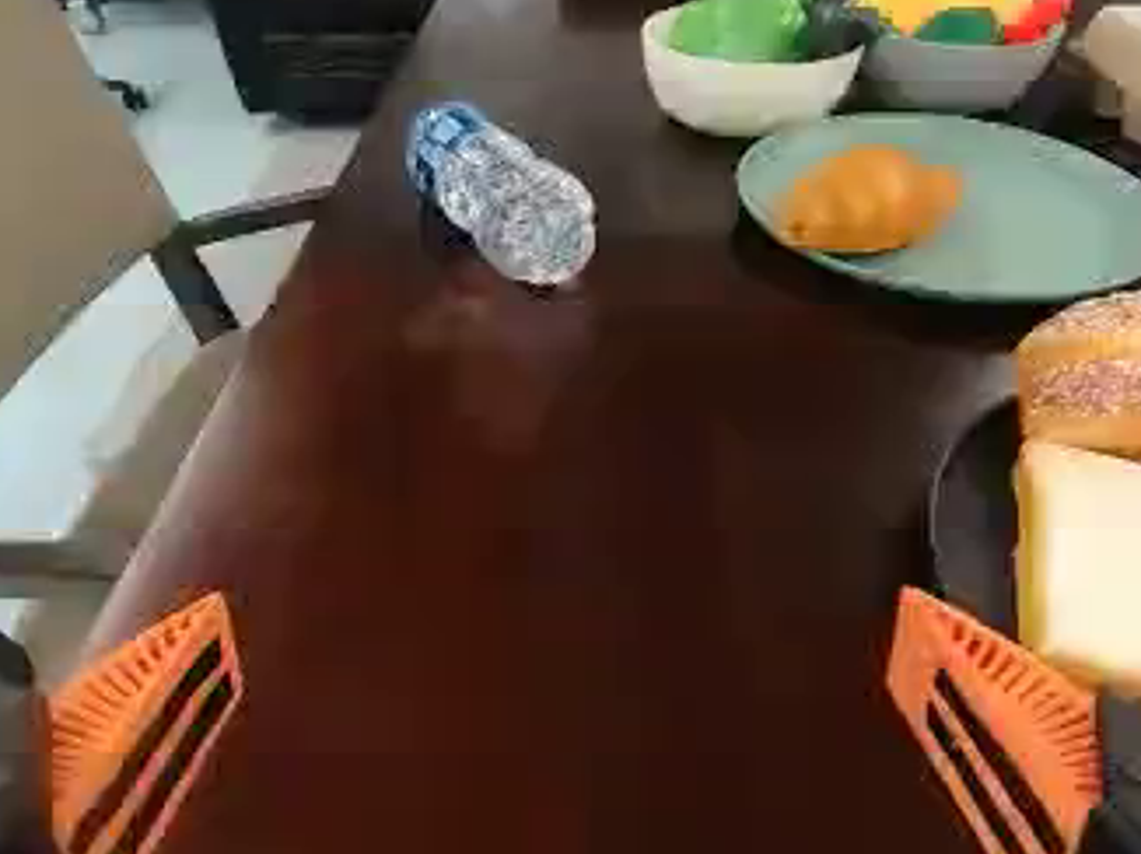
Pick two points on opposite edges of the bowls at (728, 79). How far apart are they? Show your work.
Physical size ≈ 13.8 cm
Opposite edges: (646, 61), (833, 102)
Size in the image = √((833 − 646)² + (102 − 61)²) = 191 px
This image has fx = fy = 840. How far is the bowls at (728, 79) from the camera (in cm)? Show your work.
Depth = focal length × physical size / size in the image = 840 × 13.8 / 191 = 60.7 cm
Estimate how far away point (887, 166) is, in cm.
46.3
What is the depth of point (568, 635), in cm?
28.8
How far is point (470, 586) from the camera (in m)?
0.30
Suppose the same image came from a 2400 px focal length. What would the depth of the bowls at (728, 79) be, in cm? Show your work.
Depth = focal length × physical size / size in the image = 2400 × 13.8 / 191 = 173.4 cm
